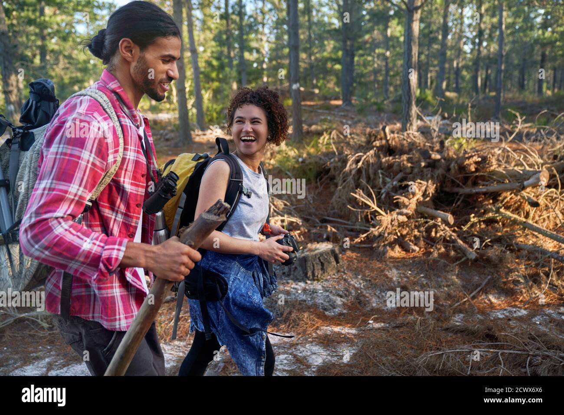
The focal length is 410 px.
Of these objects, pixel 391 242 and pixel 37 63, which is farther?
pixel 37 63

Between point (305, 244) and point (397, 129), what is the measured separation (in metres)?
4.48

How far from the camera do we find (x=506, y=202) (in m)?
5.96

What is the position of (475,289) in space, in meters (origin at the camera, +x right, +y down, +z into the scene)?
(2.38, 1.01, 5.06)

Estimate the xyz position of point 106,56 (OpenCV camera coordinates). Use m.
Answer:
(-0.72, -0.62, 1.69)

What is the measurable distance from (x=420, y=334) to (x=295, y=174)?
465cm

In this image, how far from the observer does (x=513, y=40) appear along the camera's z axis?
3772 centimetres

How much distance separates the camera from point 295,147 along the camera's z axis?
10453 millimetres

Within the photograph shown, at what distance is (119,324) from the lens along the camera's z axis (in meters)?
1.60

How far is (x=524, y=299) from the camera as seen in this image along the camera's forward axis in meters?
4.88

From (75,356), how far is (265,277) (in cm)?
262

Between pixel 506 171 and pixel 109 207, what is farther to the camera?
pixel 506 171

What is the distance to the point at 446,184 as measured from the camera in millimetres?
6371

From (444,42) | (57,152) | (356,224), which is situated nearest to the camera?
(57,152)

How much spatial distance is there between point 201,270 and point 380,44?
139 feet

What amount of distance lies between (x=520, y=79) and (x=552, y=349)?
1569 inches

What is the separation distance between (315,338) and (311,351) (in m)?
0.24

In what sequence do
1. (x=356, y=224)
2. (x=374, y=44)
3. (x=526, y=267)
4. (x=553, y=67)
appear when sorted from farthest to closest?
(x=374, y=44)
(x=553, y=67)
(x=356, y=224)
(x=526, y=267)

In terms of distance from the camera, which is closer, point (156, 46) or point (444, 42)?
point (156, 46)

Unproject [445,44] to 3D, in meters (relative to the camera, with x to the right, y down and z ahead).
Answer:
(10.01, -9.94, 25.14)

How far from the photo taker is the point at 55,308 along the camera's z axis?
1.58 m

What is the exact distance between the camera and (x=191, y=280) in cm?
226

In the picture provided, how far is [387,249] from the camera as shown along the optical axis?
19.2ft
